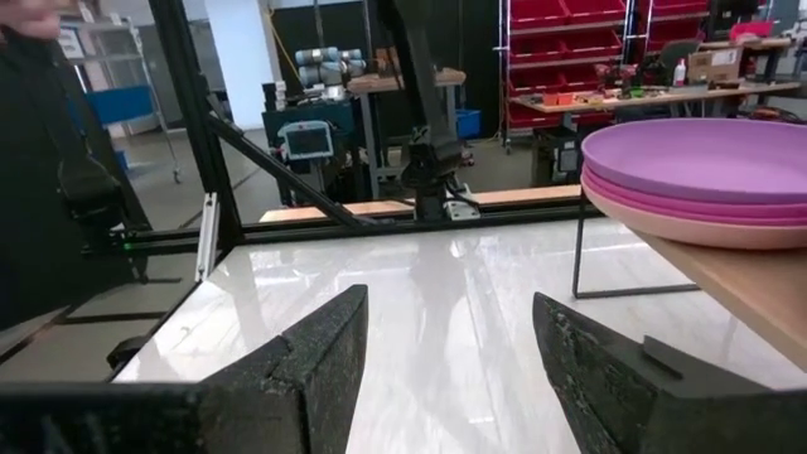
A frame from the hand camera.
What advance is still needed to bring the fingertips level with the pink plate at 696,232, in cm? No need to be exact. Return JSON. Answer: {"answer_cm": 14}
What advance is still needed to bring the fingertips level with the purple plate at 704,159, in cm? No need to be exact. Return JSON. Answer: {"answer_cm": 25}
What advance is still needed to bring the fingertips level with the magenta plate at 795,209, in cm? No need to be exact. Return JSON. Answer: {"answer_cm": 12}
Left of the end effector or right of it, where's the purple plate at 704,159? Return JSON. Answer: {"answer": "right"}
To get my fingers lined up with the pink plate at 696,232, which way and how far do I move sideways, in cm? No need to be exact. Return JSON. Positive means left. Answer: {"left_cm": -17}
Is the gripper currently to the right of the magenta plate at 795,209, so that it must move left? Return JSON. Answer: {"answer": false}
